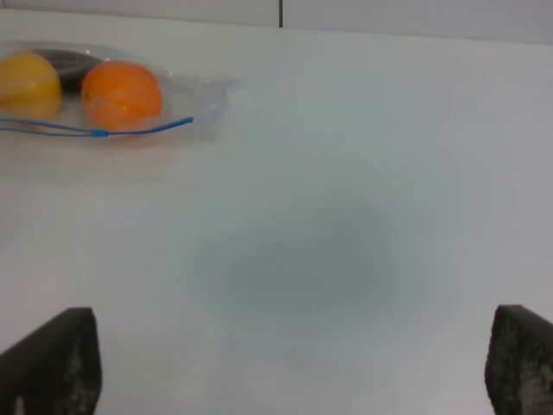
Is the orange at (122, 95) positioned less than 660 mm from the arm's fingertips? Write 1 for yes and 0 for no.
1
